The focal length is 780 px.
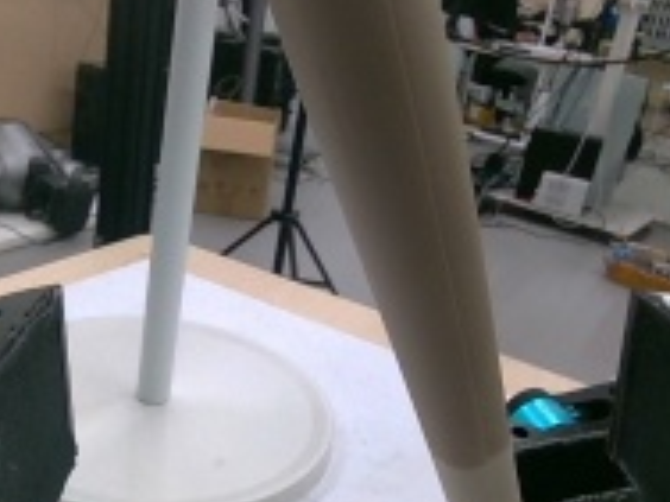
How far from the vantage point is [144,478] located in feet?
1.167

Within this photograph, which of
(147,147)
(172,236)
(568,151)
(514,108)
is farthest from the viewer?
(514,108)

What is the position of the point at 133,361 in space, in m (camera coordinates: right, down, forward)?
(-0.123, 0.067, 0.460)

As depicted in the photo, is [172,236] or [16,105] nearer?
[172,236]

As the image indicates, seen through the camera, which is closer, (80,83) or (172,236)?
(172,236)

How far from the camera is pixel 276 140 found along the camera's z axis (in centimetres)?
288.3

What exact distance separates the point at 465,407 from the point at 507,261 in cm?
286.2

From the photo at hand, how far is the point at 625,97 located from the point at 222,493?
11.566 feet

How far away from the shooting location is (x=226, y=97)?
363.9cm

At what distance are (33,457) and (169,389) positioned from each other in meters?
0.349

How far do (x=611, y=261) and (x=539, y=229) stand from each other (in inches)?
17.75

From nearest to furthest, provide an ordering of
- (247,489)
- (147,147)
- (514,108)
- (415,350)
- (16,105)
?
(415,350), (247,489), (147,147), (16,105), (514,108)

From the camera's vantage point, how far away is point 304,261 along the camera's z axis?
2387mm

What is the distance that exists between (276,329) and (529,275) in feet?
7.733

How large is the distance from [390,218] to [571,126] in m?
3.670

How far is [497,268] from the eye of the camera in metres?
2.830

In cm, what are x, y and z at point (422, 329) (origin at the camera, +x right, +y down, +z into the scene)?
(1.2, 1.1, 10.7)

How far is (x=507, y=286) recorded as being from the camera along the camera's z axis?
2661mm

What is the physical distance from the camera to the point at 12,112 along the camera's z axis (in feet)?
9.738

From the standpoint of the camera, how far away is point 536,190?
11.461ft

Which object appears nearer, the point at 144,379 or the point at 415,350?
the point at 415,350

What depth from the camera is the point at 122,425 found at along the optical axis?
1.292 ft

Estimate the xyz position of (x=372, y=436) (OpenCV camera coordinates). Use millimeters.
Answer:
(21, 109, 453)
